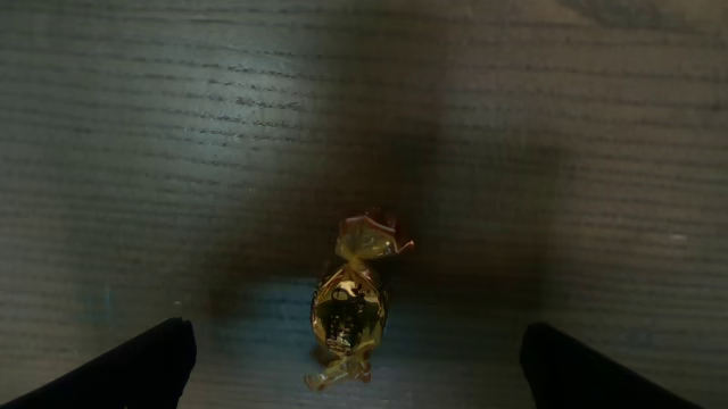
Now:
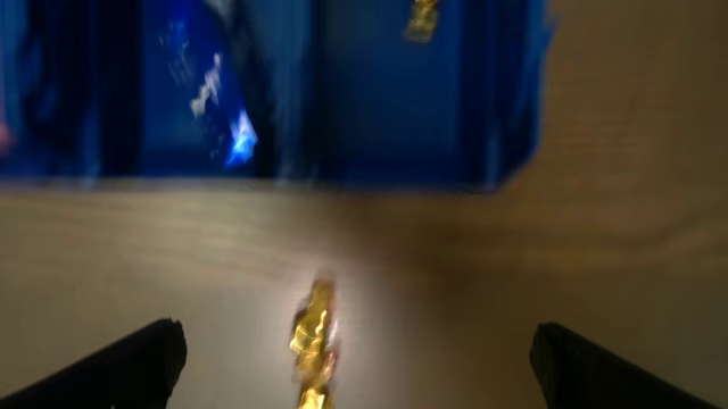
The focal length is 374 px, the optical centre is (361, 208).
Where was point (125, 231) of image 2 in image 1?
out of view
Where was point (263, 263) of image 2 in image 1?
out of view
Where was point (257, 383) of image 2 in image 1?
out of view
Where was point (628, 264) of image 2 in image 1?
out of view
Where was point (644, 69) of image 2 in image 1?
out of view
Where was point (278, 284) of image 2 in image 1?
out of view
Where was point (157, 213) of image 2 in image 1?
out of view
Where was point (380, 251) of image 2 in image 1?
out of view
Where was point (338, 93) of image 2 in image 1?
out of view
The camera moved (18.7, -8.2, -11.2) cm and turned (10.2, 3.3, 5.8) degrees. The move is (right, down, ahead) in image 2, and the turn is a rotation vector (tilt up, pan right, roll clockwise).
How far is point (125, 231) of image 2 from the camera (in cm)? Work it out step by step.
Match in image 1: out of view, so can't triangulate
Depth by eye ≈ 21.4 cm
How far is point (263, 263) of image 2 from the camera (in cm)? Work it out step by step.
Match in image 1: out of view, so can't triangulate
Depth by eye ≈ 22.2 cm
